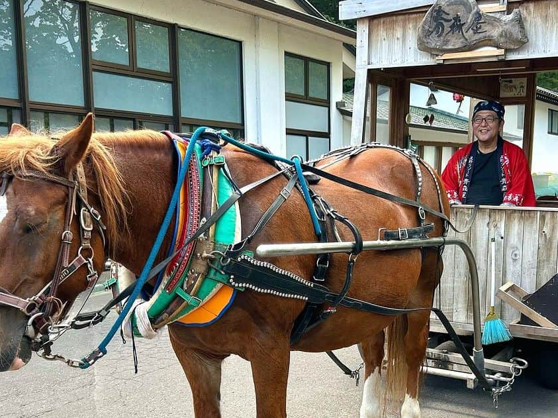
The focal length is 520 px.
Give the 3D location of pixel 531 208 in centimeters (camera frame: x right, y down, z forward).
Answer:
(167, 0, 338)

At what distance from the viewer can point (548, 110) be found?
75.6ft

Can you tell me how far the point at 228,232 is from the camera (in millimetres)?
1916

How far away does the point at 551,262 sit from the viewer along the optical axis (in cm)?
339

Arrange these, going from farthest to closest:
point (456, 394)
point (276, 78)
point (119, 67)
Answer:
point (276, 78) > point (119, 67) > point (456, 394)

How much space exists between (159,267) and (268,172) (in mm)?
655

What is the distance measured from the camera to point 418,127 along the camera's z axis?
14.5 metres

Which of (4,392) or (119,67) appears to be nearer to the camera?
(4,392)

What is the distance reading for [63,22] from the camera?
8.04 metres

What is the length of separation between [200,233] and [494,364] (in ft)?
7.91

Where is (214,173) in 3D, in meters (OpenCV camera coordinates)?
(-0.25, -0.13, 1.97)

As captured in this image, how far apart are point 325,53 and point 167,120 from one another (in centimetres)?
492

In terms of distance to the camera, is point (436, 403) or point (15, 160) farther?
point (436, 403)

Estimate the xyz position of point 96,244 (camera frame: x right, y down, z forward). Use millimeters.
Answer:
(-585, 112, 1691)

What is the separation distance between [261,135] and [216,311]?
9358mm

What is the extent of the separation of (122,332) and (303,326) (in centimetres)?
74

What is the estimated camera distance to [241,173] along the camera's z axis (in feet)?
6.93

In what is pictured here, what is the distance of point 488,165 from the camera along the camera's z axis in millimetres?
4048

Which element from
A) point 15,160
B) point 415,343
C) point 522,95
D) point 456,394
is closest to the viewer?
point 15,160

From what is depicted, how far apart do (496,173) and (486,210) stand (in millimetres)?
574

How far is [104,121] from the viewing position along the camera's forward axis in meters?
8.66

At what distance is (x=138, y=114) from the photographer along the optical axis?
9.11m

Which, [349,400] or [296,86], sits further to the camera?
[296,86]
